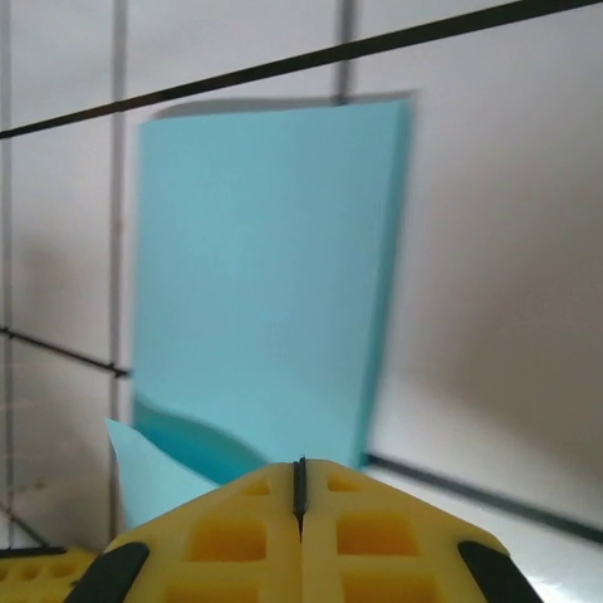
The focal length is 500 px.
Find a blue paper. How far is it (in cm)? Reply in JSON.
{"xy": [269, 207], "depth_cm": 14.0}
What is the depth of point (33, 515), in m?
0.250
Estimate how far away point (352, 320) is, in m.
0.125
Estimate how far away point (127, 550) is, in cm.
6.2
